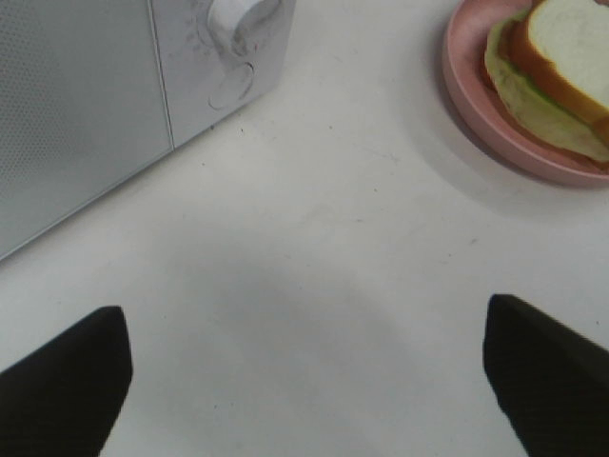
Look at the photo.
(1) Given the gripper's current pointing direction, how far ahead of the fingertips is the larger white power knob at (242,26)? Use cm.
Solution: 14.6 centimeters
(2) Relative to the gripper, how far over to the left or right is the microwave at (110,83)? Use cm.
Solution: 8.8 centimeters to the left
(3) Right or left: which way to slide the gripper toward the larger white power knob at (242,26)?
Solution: left
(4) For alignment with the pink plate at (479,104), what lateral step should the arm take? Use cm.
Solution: 14.6 centimeters to the right
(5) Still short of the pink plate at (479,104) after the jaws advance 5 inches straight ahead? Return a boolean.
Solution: true
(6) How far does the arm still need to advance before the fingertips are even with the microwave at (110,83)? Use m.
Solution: 0.128 meters
